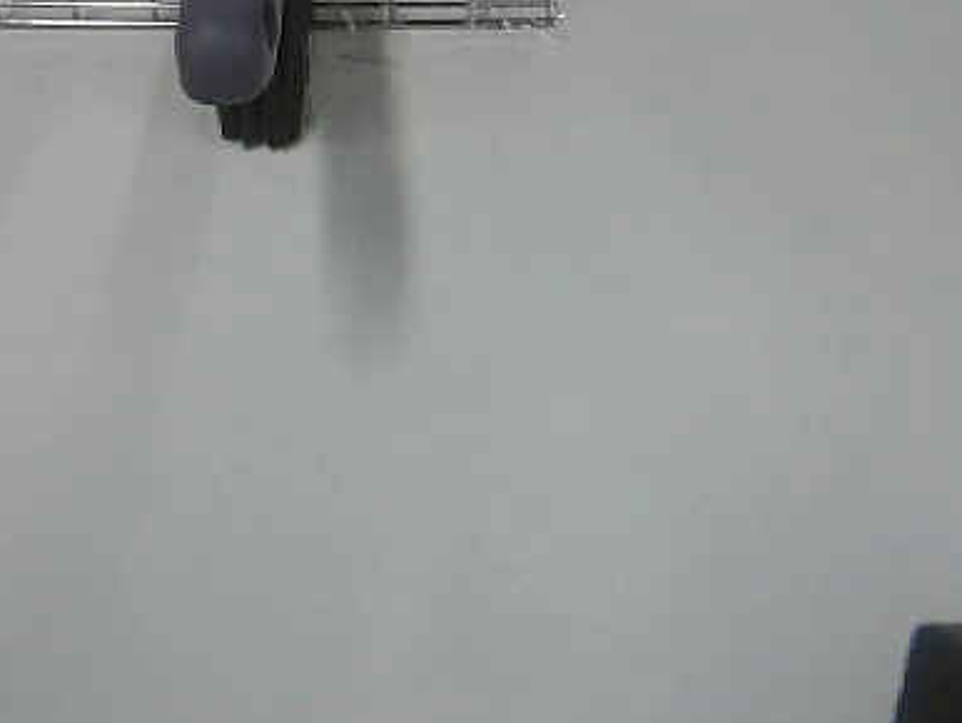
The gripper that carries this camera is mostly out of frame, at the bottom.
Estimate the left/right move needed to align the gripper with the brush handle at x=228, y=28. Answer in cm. Roughly 4.1 cm to the left.
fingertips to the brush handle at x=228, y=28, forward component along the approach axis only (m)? Close to 0.264 m.
